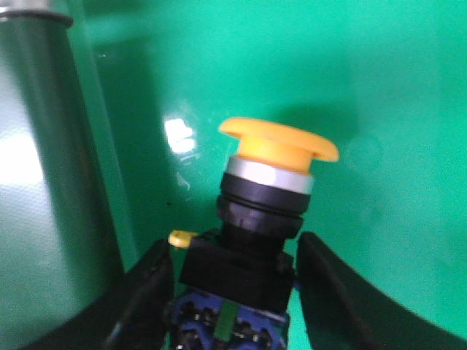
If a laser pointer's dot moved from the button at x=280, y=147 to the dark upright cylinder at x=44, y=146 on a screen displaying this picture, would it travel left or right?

left

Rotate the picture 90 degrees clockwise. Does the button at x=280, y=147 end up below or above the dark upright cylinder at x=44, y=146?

below

